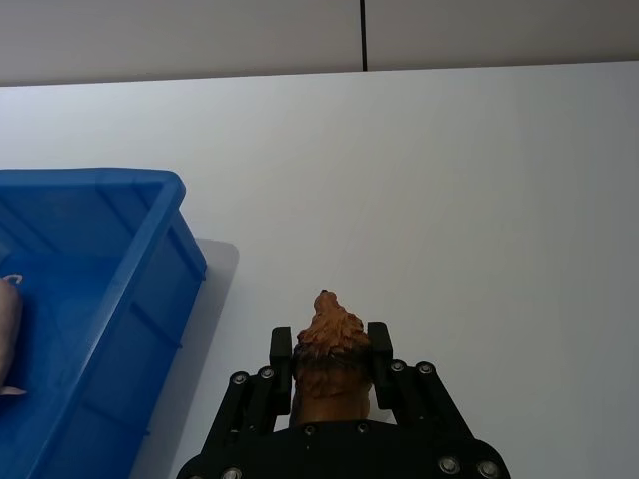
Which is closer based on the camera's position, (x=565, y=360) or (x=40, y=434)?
(x=40, y=434)

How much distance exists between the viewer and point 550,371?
18.9 centimetres

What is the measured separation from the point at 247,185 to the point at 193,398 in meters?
0.163

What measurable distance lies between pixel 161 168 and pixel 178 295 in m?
0.157

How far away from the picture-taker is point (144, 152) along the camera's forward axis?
0.357m

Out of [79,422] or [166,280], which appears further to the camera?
[166,280]

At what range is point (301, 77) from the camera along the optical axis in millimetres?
399

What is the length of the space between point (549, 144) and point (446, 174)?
0.079m

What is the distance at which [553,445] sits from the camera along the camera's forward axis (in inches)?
6.69

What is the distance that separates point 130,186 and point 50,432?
0.126 m

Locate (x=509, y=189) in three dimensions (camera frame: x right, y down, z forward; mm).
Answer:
(128, -33, 265)

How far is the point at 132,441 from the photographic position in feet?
0.615

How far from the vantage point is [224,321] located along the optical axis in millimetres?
236

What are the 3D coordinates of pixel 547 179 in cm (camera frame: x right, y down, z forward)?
(15.4, -4.0, 26.5)

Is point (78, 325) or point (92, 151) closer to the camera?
point (78, 325)

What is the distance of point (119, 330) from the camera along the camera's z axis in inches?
6.84

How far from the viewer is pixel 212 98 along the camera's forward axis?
398 mm

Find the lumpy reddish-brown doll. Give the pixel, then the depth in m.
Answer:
(327, 324), 0.158 m
